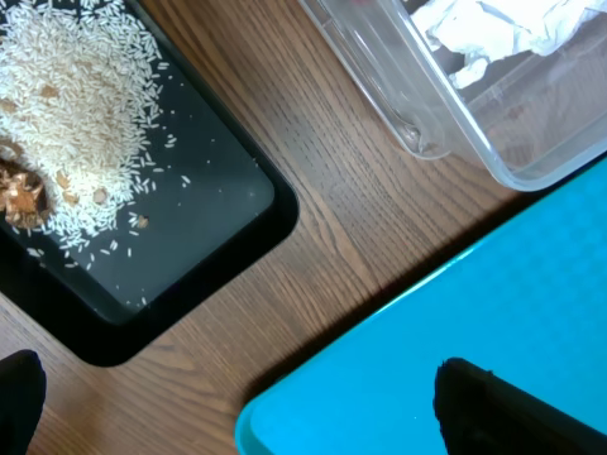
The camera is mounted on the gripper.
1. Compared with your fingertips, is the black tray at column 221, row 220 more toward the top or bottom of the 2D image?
top
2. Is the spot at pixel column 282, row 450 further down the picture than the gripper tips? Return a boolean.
true
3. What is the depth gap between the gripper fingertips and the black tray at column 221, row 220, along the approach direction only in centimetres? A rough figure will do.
20 cm
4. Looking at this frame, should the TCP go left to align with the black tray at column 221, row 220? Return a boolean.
true
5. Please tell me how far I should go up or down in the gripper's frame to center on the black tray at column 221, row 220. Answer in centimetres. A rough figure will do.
down by 5 cm
